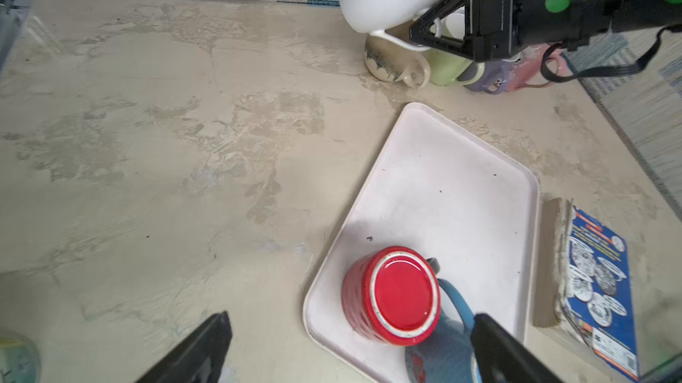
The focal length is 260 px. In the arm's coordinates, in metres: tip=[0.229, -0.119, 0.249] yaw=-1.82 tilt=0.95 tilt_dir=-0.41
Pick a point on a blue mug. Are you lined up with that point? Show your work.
Blue mug: at (440, 361)
Spot straight below the gripper: (304, 296)
Gap right in the picture ≈ 0.129 m
Gap up in the picture ≈ -0.052 m
Picture right, in the arm's axes = (cos(yaw), sin(yaw)) = (cos(-1.82), sin(-1.82)) = (-0.247, -0.969)
Picture up, in the arm's axes = (-sin(yaw), cos(yaw)) = (0.969, -0.247)
Move = gap right × picture right + gap up × picture up = 0.129 × (-0.247, -0.969) + (-0.052) × (0.969, -0.247) = (-0.082, -0.112) m
New position = tip + move = (0.229, -0.119) + (-0.082, -0.112) = (0.147, -0.231) m
Distance to move = √((-0.082)² + (-0.112)²) = 0.139 m
Lined up (within 0.02 m)? 0.139 ≥ 0.02, so no
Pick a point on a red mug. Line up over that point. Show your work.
Red mug: at (389, 293)
Spot straight below the gripper: (304, 296)
Gap right in the picture ≈ 0.076 m
Gap up in the picture ≈ 0.003 m
Picture right, in the arm's axes = (cos(yaw), sin(yaw)) = (cos(-1.82), sin(-1.82)) = (-0.247, -0.969)
Picture up, in the arm's axes = (-sin(yaw), cos(yaw)) = (0.969, -0.247)
Move = gap right × picture right + gap up × picture up = 0.076 × (-0.247, -0.969) + 0.003 × (0.969, -0.247) = (-0.016, -0.074) m
New position = tip + move = (0.229, -0.119) + (-0.016, -0.074) = (0.213, -0.193) m
Distance to move = √((-0.016)² + (-0.074)²) = 0.076 m
Lined up already (within 0.02 m)? 0.076 ≥ 0.02, so no
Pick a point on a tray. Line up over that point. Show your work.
Tray: at (448, 198)
Spot straight below the gripper: (304, 296)
Gap right in the picture ≈ 0.216 m
Gap up in the picture ≈ 0.128 m
Picture right, in the arm's axes = (cos(yaw), sin(yaw)) = (cos(-1.82), sin(-1.82)) = (-0.247, -0.969)
Picture up, in the arm's axes = (-sin(yaw), cos(yaw)) = (0.969, -0.247)
Move = gap right × picture right + gap up × picture up = 0.216 × (-0.247, -0.969) + 0.128 × (0.969, -0.247) = (0.071, -0.241) m
New position = tip + move = (0.229, -0.119) + (0.071, -0.241) = (0.300, -0.360) m
Distance to move = √(0.071² + (-0.241)²) = 0.251 m
Lined up already (within 0.02 m)? 0.251 ≥ 0.02, so no
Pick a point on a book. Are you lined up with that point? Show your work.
Book: at (582, 294)
Spot straight below the gripper: (304, 296)
Gap right in the picture ≈ 0.378 m
Gap up in the picture ≈ -0.001 m
Picture right, in the arm's axes = (cos(yaw), sin(yaw)) = (cos(-1.82), sin(-1.82)) = (-0.247, -0.969)
Picture up, in the arm's axes = (-sin(yaw), cos(yaw)) = (0.969, -0.247)
Move = gap right × picture right + gap up × picture up = 0.378 × (-0.247, -0.969) + (-0.001) × (0.969, -0.247) = (-0.094, -0.366) m
New position = tip + move = (0.229, -0.119) + (-0.094, -0.366) = (0.135, -0.485) m
Distance to move = √((-0.094)² + (-0.366)²) = 0.378 m
Lined up (within 0.02 m)? 0.378 ≥ 0.02, so no
